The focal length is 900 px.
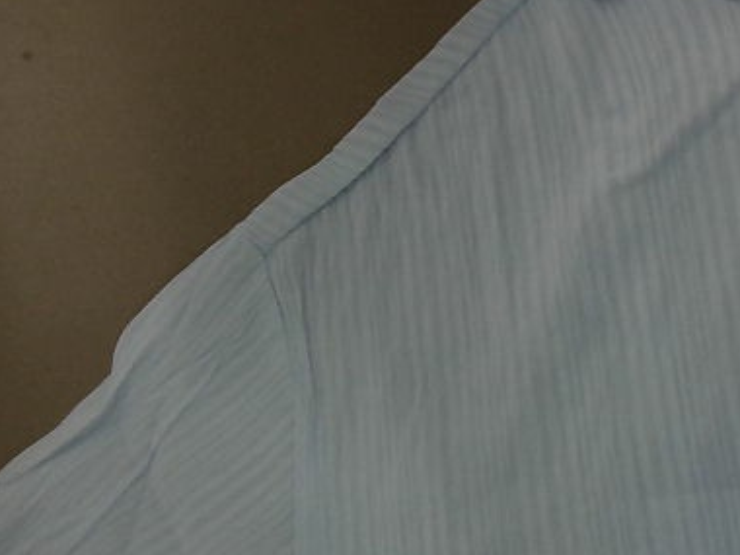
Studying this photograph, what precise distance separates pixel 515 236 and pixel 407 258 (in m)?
0.038

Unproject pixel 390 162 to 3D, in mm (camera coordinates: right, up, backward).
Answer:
(7, 39, -310)

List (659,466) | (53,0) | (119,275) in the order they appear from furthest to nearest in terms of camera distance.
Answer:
(53,0), (119,275), (659,466)

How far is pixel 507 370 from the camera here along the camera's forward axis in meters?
0.283

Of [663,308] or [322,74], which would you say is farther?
[322,74]

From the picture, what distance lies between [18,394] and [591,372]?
228 mm

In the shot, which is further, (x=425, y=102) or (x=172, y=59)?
(x=172, y=59)

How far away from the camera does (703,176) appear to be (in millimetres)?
263

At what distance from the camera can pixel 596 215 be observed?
0.275m

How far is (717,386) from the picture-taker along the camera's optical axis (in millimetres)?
254

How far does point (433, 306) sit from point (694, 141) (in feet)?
0.321

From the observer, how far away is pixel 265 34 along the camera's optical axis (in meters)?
0.338

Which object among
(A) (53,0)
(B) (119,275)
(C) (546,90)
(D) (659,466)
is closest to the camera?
(D) (659,466)

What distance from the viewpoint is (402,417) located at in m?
0.298

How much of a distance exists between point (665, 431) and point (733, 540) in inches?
1.40

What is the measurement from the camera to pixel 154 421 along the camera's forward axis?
34.0cm

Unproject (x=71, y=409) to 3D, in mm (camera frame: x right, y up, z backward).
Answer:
(-114, -51, -358)

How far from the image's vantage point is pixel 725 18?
0.266 m

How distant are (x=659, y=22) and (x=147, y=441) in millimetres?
231

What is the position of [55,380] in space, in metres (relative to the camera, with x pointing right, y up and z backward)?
(-0.121, -0.040, -0.362)

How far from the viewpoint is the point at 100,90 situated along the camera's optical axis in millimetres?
369

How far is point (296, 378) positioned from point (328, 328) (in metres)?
0.021

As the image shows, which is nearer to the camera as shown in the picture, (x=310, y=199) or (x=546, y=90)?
(x=546, y=90)
